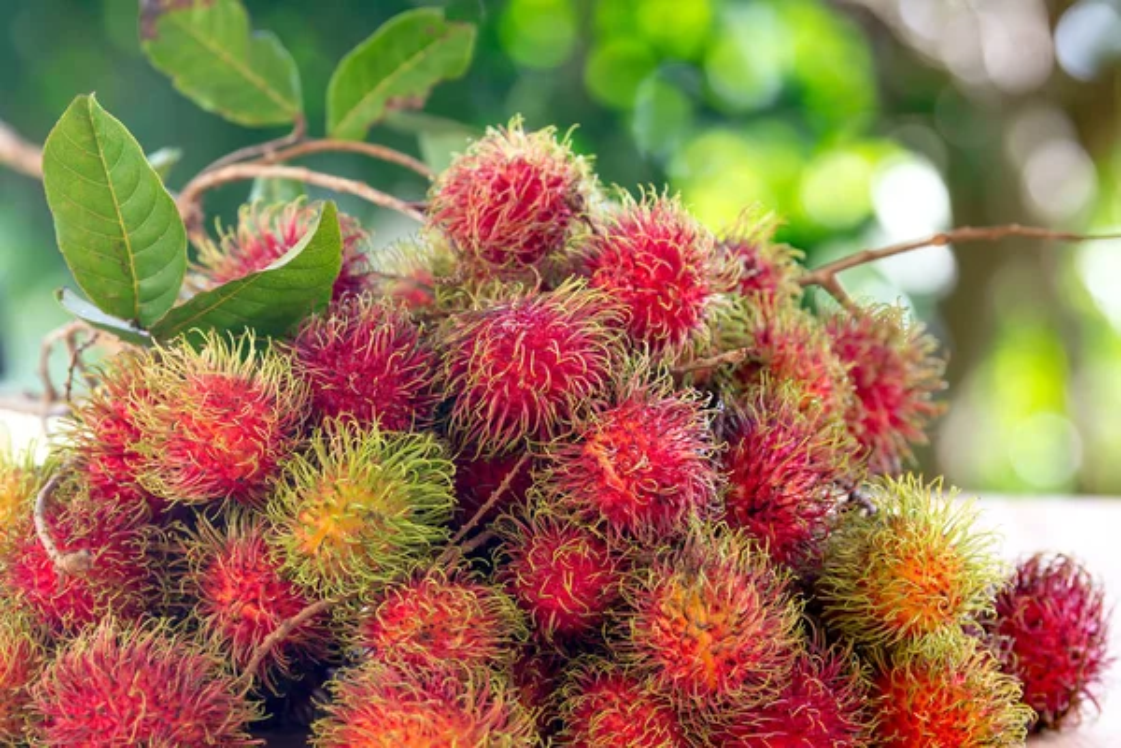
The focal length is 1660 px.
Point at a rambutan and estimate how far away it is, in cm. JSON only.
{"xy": [907, 565], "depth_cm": 50.9}
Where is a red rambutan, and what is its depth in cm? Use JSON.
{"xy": [710, 621], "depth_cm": 48.0}
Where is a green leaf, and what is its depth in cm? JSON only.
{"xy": [113, 215], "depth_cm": 54.2}
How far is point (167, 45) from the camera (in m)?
0.76
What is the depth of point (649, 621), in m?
0.49
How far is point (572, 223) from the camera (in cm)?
54.8
